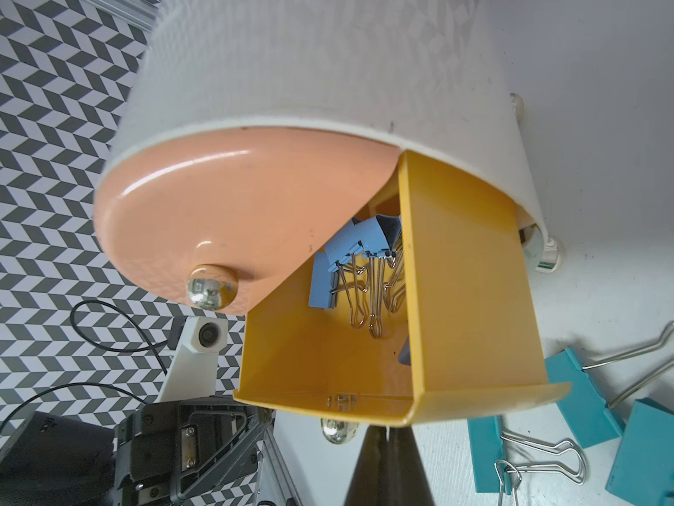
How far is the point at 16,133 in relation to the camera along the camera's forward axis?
50.9cm

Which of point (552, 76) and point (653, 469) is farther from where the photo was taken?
point (552, 76)

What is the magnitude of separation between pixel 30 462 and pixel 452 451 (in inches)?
12.17

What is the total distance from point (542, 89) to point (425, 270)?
23.0cm

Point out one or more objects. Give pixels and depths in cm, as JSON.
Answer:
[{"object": "yellow drawer", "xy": [468, 288], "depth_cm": 8.7}]

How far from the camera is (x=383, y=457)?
71 mm

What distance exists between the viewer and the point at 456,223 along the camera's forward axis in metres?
0.088

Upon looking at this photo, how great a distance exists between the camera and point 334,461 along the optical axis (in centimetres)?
38.6

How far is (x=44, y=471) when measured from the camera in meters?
0.217

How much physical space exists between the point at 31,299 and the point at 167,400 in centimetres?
47.8

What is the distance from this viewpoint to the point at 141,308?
23.64 inches

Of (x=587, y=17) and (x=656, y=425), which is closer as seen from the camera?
(x=656, y=425)

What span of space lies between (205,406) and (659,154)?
345 millimetres

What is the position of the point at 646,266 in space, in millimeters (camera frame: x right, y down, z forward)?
(172, 7, 145)

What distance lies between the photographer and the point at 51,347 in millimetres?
549

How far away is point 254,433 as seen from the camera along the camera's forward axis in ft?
0.778

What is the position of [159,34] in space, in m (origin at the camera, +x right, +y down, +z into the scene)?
(-0.057, -0.067, 0.104)

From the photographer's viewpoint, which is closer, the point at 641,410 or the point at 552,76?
the point at 641,410
